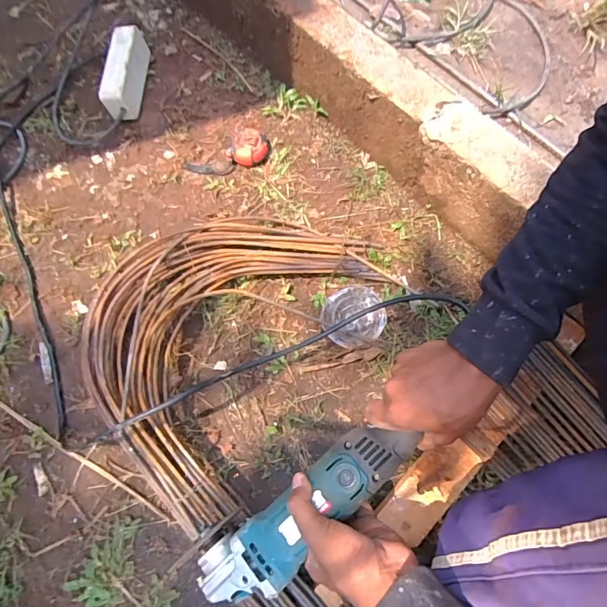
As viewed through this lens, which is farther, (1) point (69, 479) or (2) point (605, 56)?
(2) point (605, 56)

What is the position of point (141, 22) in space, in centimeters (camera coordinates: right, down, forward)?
(-30.3, -52.6, 78.6)

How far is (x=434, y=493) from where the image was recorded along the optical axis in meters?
0.484

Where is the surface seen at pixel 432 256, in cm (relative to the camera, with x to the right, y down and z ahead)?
(19.7, -7.2, 62.5)

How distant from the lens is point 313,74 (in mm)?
649

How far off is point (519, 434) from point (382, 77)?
0.504 metres

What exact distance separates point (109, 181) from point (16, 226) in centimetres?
15.3

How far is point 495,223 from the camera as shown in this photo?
55.9 centimetres

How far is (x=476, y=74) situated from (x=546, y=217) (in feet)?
1.697

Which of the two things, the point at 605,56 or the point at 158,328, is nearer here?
the point at 158,328

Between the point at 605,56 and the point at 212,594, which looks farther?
the point at 605,56

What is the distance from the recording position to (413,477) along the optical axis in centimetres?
49.1

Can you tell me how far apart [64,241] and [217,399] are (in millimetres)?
343

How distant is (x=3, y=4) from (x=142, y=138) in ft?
1.370

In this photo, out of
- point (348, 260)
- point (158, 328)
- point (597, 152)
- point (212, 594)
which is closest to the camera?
point (597, 152)

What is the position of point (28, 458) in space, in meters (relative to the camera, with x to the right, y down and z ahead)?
(-0.350, 0.198, 0.537)

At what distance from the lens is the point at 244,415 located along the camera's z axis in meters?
0.553

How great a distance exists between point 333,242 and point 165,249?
9.41 inches

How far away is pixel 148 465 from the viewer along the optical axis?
47.9cm

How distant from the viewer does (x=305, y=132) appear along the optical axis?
699mm

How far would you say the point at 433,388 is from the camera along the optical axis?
36.3 cm

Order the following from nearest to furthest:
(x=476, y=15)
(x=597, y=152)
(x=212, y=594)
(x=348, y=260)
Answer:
(x=597, y=152)
(x=212, y=594)
(x=348, y=260)
(x=476, y=15)

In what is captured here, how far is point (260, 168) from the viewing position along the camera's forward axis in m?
0.672
